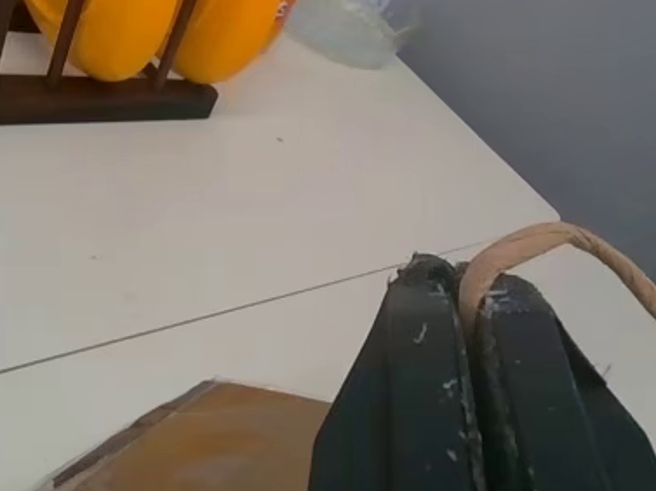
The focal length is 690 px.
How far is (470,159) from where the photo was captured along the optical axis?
0.687 metres

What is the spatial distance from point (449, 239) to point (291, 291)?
17.6cm

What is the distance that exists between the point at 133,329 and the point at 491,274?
0.894 feet

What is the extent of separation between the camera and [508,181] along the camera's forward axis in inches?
27.23

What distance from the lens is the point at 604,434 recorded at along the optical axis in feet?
0.209

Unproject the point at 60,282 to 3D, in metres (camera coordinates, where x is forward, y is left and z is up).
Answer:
(0.335, 0.124, -0.018)

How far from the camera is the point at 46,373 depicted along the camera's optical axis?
29.6cm

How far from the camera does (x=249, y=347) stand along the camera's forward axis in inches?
14.02

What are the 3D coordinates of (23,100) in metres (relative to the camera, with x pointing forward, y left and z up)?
(0.395, 0.168, 0.081)

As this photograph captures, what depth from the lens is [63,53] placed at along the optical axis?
393mm

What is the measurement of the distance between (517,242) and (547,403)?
4.2 cm

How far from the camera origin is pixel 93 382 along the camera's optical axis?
30.2cm

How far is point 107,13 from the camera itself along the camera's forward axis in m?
0.364

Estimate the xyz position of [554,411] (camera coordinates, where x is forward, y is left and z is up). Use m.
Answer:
(0.063, -0.021, -0.016)

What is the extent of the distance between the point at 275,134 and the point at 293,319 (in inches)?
7.47

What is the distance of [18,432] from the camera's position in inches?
10.71
